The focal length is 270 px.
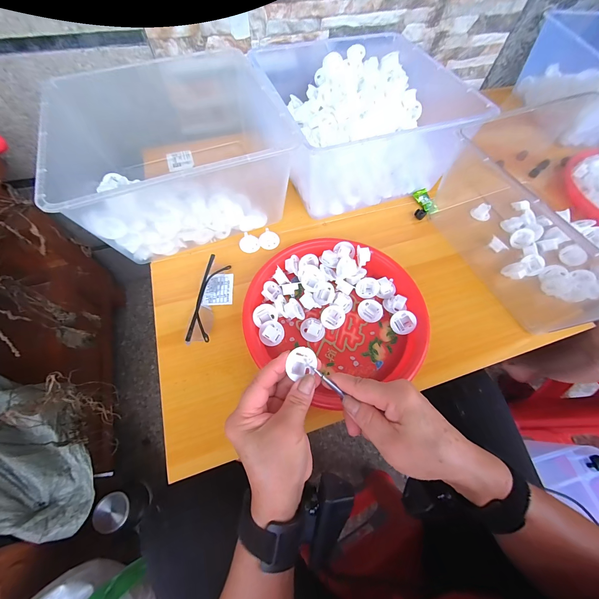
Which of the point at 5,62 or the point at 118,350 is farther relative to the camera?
the point at 118,350

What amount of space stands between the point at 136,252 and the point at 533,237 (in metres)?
0.61

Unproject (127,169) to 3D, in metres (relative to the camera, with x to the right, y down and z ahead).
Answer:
(-0.329, -0.248, 0.506)

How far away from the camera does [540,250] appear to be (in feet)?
1.39

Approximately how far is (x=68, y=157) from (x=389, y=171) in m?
0.48

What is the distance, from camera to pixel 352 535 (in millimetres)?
458

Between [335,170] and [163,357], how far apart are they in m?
0.39

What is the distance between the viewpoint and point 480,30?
552 mm

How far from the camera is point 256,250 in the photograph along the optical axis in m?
0.42

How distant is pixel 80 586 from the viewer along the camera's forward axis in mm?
383

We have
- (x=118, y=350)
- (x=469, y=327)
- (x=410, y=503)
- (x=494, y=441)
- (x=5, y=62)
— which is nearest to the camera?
(x=410, y=503)

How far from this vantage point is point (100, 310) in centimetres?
74.8

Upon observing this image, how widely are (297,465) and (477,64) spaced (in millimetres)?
873

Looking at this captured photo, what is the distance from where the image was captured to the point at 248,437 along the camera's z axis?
218 millimetres

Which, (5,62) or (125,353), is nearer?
(5,62)

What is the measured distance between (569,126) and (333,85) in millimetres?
473

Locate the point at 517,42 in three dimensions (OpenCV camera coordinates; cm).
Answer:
(48.2, -57.0, 58.7)

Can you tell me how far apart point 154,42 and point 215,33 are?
0.10 metres

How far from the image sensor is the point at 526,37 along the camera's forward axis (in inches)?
22.88

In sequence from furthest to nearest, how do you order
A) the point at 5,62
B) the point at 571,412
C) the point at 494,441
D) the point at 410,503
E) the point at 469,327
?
the point at 571,412, the point at 5,62, the point at 469,327, the point at 494,441, the point at 410,503

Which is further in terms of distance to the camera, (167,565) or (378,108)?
(378,108)

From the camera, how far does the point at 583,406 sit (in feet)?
1.98

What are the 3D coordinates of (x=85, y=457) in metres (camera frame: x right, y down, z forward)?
(-0.353, 0.261, 0.437)
